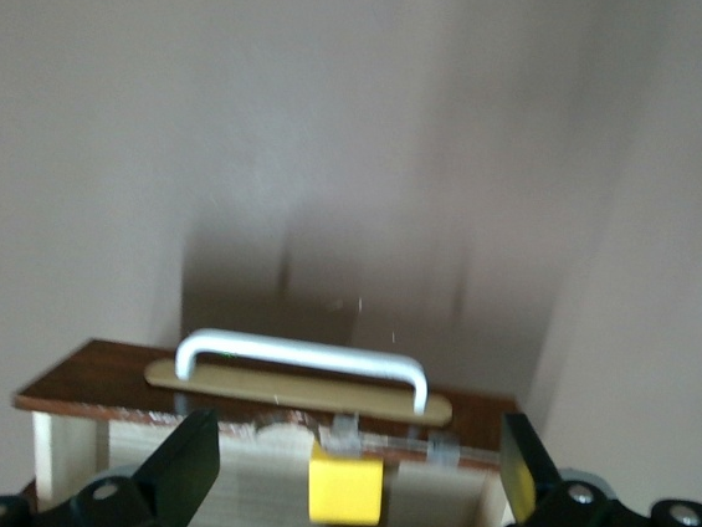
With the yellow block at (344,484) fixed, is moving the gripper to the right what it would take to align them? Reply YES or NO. NO
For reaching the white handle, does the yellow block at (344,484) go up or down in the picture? Up
